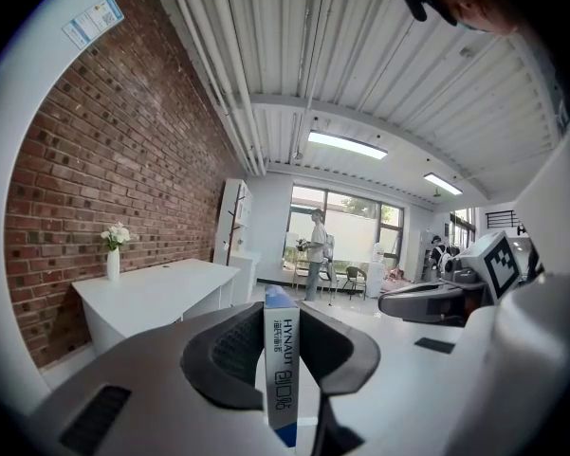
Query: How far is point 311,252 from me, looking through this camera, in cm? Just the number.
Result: 229.3
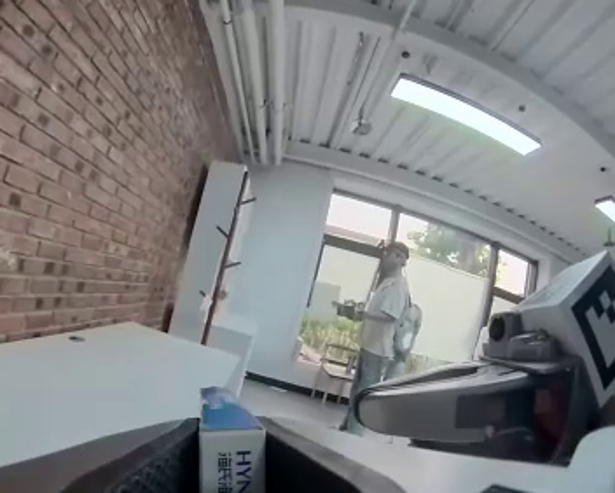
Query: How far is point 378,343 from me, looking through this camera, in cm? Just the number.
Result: 197.9
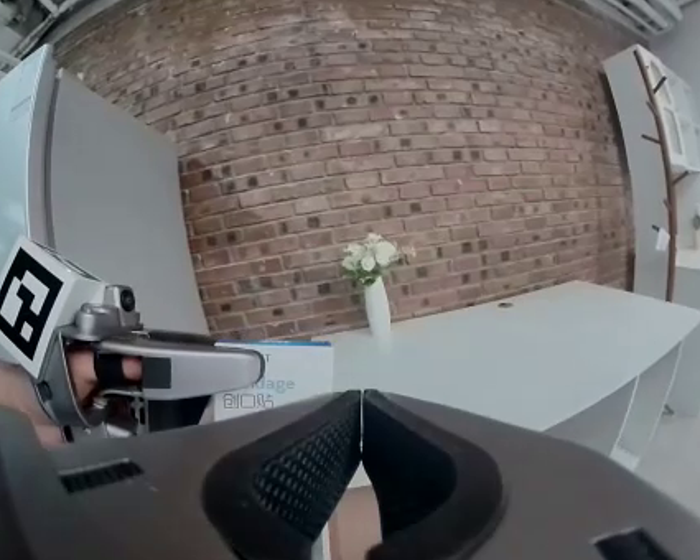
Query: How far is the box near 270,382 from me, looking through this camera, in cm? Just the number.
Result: 16.9
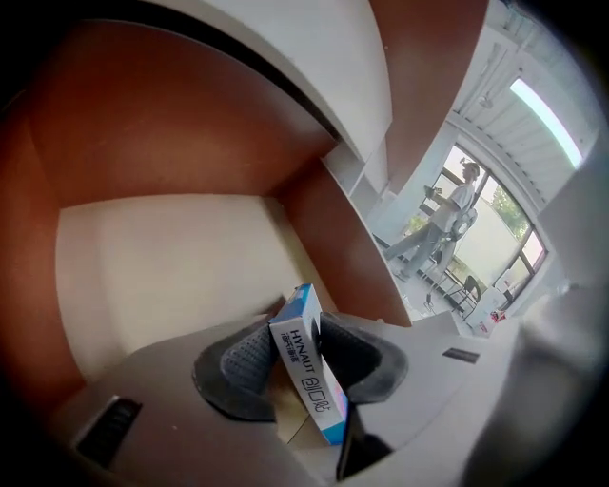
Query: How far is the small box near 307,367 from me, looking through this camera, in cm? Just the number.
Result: 7.9
